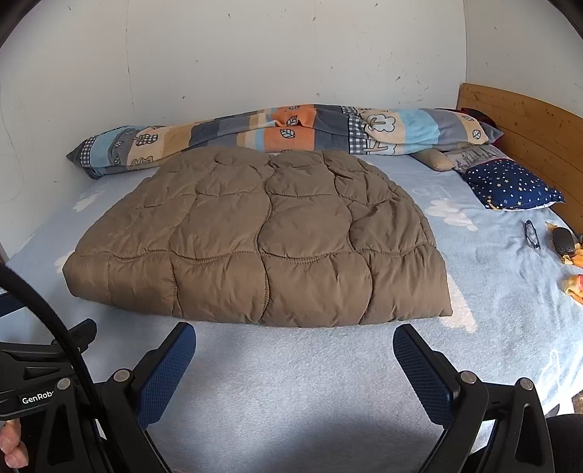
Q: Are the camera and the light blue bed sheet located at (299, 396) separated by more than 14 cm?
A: yes
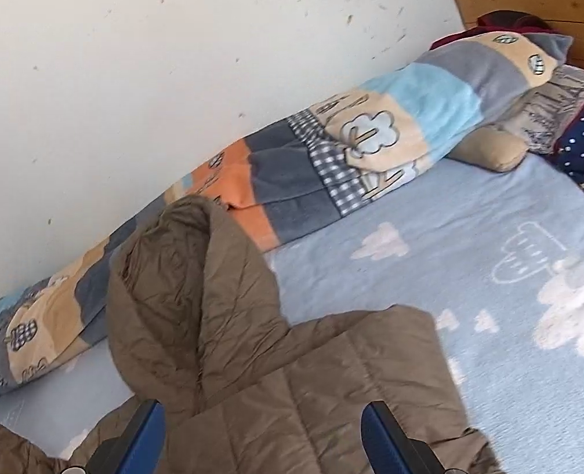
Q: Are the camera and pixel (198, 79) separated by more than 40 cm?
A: yes
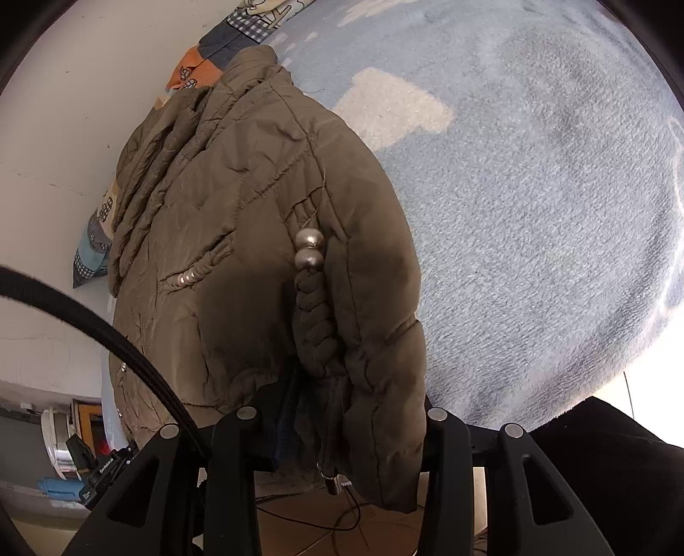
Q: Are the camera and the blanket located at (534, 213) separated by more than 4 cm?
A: yes
